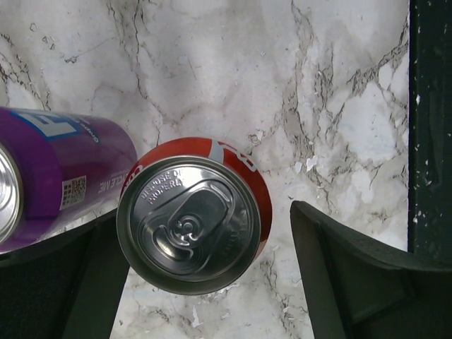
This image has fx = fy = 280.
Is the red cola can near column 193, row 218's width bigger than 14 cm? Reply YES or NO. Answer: NO
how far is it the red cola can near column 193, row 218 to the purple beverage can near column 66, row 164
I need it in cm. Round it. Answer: 7 cm
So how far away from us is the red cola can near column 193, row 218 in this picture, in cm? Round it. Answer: 10 cm
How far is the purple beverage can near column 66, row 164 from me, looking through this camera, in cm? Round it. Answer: 12 cm
